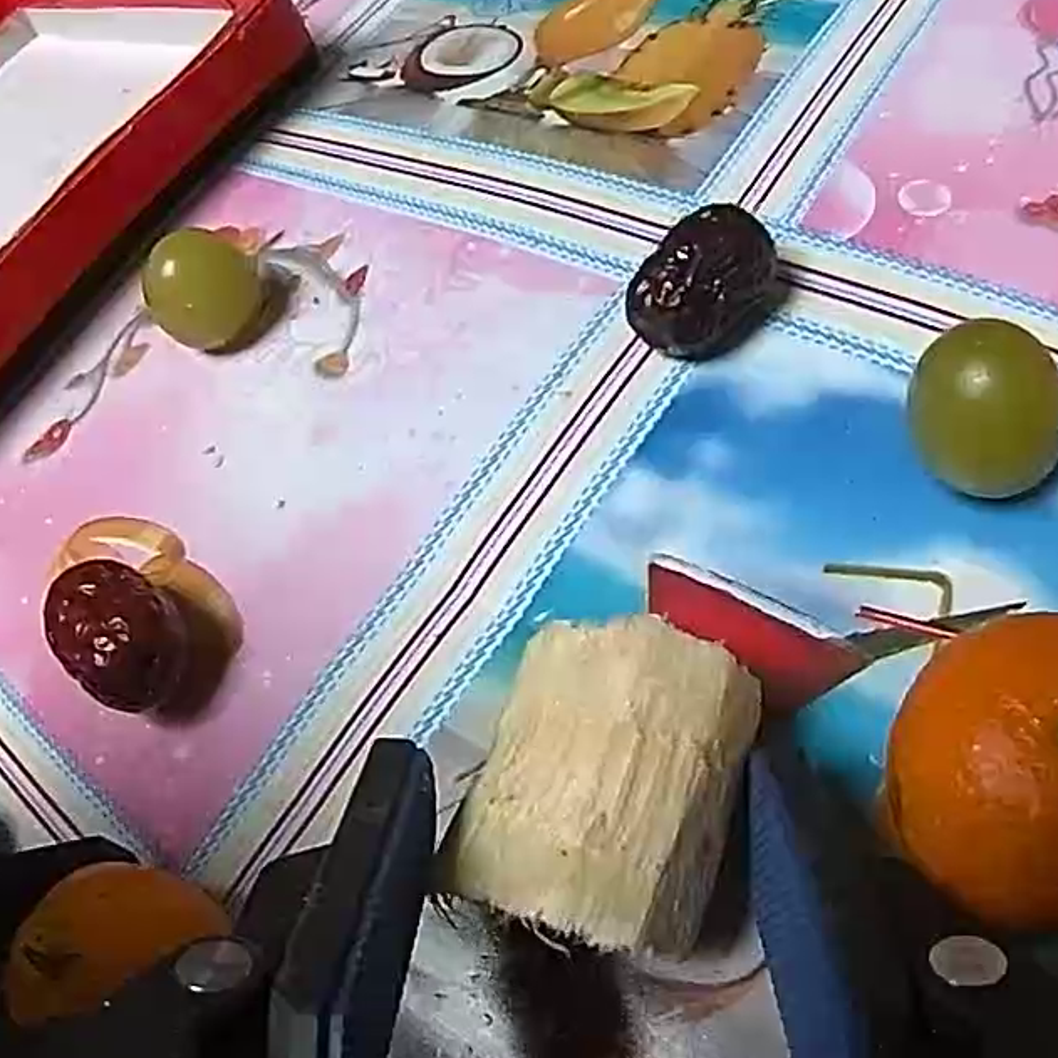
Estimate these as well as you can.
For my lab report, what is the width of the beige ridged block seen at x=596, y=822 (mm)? The beige ridged block seen at x=596, y=822: about 28 mm.
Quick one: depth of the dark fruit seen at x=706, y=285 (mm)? It's roughly 161 mm from the lens.
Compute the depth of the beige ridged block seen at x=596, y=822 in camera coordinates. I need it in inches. It's about 4.1 in away.
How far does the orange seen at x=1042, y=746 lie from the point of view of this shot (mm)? Depth: 97 mm.
